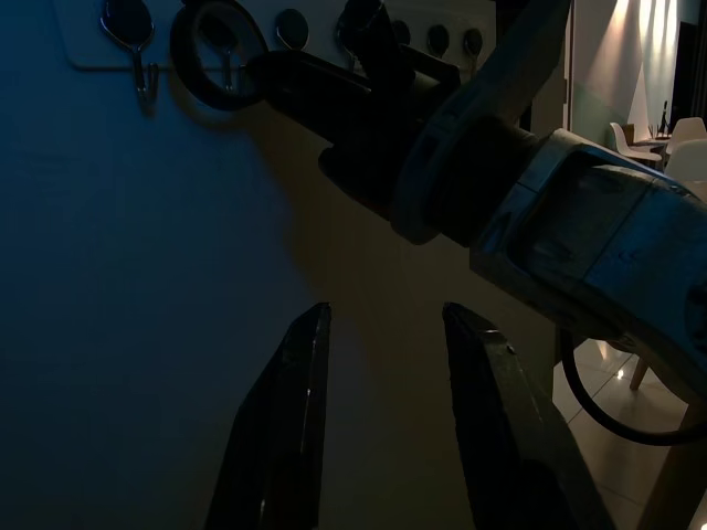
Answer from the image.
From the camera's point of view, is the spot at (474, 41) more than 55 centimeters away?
No.
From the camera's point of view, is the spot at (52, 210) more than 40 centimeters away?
No.
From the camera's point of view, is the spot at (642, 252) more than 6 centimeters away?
Yes.
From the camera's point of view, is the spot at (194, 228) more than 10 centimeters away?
Yes.
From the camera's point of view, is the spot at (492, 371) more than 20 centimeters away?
No.
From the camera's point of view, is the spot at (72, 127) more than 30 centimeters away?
No.
